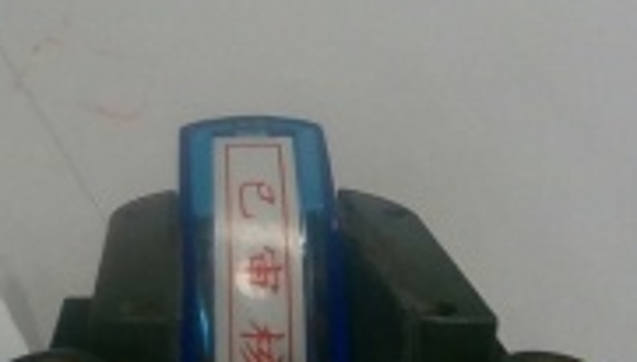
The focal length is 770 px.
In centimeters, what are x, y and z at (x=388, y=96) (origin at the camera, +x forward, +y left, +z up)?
(24.9, -2.1, 2.6)

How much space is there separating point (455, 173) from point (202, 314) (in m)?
0.16

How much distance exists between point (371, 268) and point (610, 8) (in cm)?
22.7

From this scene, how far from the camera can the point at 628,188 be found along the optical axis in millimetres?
239

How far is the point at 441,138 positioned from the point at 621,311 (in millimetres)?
69

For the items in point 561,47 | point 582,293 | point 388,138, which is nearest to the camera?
point 582,293

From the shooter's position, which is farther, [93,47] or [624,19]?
[624,19]

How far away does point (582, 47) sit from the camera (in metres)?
0.27

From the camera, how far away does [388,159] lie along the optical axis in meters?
0.23

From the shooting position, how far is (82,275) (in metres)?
0.20

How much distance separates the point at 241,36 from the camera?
0.26m

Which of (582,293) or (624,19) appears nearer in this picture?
(582,293)

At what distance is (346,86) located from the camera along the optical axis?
250 millimetres

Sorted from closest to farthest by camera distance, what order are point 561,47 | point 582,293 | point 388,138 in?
point 582,293 → point 388,138 → point 561,47

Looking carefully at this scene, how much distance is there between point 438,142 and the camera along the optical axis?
0.24 metres

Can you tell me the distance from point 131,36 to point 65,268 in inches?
3.46

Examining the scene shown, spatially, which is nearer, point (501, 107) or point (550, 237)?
point (550, 237)

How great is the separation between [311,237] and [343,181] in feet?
0.46

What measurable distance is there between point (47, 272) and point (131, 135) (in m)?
0.05

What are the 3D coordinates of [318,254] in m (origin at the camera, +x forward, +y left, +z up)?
(0.091, 0.000, -0.009)

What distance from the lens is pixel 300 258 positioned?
9.0cm

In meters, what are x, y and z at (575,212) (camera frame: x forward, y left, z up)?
(0.233, -0.071, -0.009)

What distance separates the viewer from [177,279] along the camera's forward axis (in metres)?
0.08
